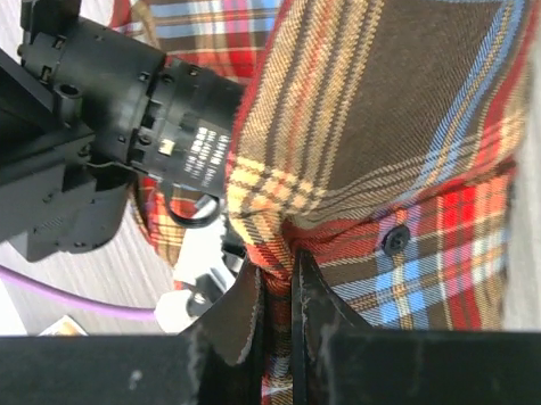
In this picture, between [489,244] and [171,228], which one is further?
[171,228]

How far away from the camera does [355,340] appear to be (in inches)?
1.33

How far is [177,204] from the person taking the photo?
33.2 centimetres

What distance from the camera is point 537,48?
0.208 meters

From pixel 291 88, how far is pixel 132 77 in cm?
9.6

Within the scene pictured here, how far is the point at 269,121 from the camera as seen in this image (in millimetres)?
121

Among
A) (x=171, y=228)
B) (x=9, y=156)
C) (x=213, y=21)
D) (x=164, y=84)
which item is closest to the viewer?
(x=9, y=156)

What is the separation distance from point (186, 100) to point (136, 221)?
0.219m

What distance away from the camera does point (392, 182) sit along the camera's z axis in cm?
15.8

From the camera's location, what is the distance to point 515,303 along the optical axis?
0.263m

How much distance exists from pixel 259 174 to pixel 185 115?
85 mm

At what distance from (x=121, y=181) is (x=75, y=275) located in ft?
1.116

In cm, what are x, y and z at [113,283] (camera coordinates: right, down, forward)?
(-16.8, 8.7, 48.8)

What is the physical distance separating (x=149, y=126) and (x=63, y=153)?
40mm

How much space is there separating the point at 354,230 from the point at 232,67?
6.39 inches

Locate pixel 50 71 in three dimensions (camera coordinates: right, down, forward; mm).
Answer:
(-89, -53, 184)

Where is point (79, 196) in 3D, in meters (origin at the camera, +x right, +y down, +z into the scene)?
(-0.079, -0.003, 0.188)

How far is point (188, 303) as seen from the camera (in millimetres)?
261

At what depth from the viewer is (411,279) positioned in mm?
203

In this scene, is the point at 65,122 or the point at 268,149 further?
the point at 65,122

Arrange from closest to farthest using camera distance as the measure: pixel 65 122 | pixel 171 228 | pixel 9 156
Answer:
pixel 9 156, pixel 65 122, pixel 171 228

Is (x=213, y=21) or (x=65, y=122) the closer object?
(x=65, y=122)

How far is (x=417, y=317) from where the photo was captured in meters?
0.206
